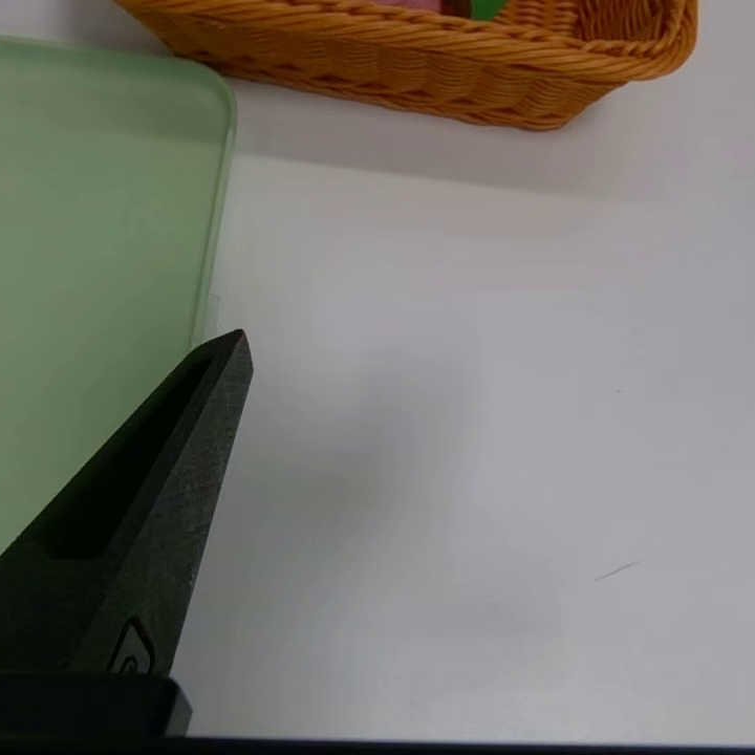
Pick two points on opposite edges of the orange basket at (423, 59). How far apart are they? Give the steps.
Real size ≈ 24.2 cm
Opposite edges: (208, 65), (682, 65)
Apparent size = 682 - 208 = 474 px
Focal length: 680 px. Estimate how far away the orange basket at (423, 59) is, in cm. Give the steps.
Distance = focal length × real size / apparent size = 680 × 24.2 / 474 = 34.7 cm
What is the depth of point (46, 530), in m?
0.075
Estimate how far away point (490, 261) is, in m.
0.356
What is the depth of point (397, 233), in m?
0.354
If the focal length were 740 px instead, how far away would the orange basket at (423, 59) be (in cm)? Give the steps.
Distance = focal length × real size / apparent size = 740 × 24.2 / 474 = 37.8 cm
